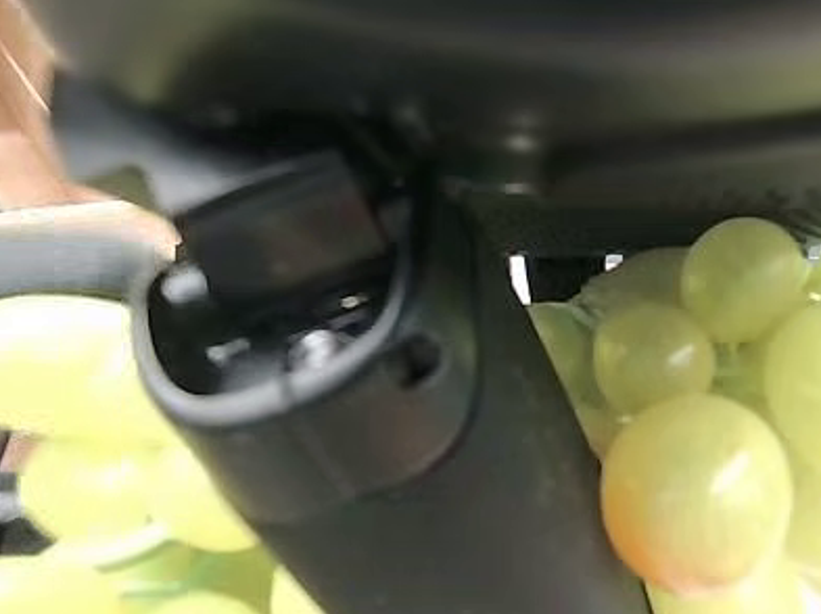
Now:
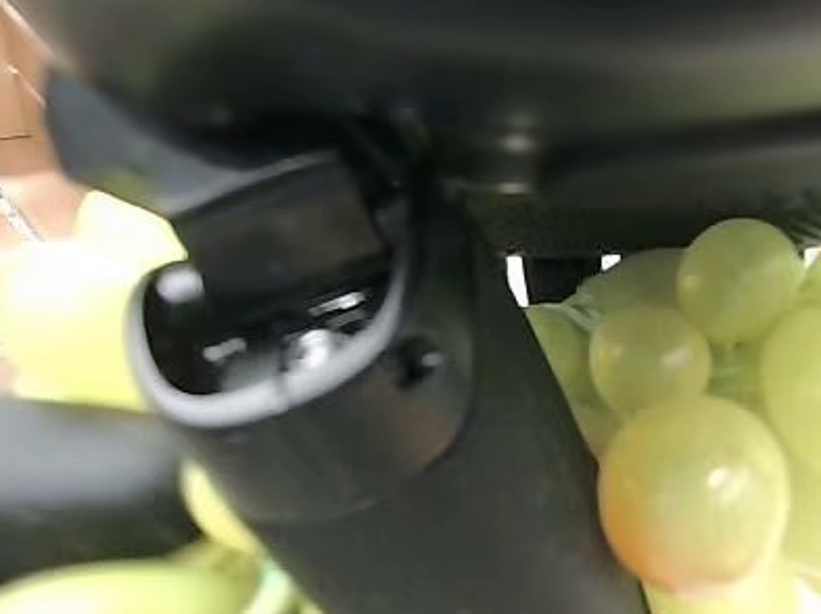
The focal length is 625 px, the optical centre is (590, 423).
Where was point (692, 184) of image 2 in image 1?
on the gripper
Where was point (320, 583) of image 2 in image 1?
on the gripper
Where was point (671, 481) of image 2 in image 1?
moved
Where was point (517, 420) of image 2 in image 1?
on the gripper
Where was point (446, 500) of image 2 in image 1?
on the gripper
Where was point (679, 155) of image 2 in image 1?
on the gripper
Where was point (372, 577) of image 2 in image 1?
on the gripper
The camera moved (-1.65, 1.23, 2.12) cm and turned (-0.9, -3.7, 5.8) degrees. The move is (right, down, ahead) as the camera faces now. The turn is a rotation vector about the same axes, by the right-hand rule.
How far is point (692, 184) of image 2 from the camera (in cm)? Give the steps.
Same point in image 1: it moves with the camera, so can't triangulate
Depth ~ 6.8 cm
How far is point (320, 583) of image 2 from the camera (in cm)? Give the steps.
Same point in image 1: it moves with the camera, so can't triangulate
Depth ~ 6.9 cm
